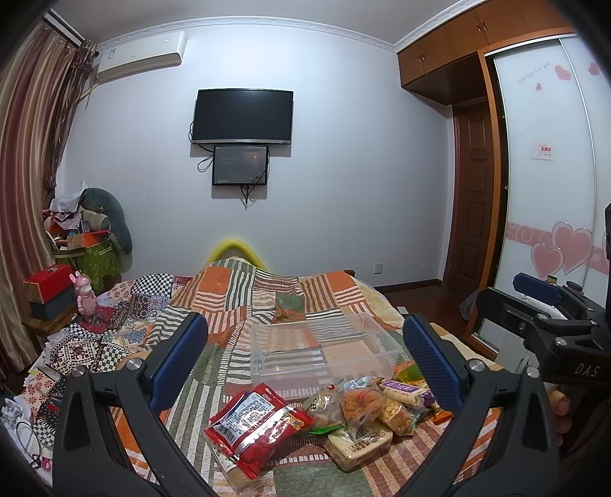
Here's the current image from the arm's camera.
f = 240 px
Which lies at a shorter distance from the camera: pixel 263,84 or pixel 498,192? Pixel 498,192 is nearer.
depth from camera for pixel 435,167
Give it in meters. It's roughly 2.03 metres from the lens.
What is the distance between the camera and pixel 292,107? Give it in meters. I'd say 1.53 metres.
Find which of pixel 338,350 and pixel 188,88 lies farther from the camera. Pixel 188,88 is the farther one.
is pixel 308,258 further away than 4 metres from cam No
How far is pixel 338,350 located from pixel 308,258? Give it in meters. Around 1.44 metres, point to point.
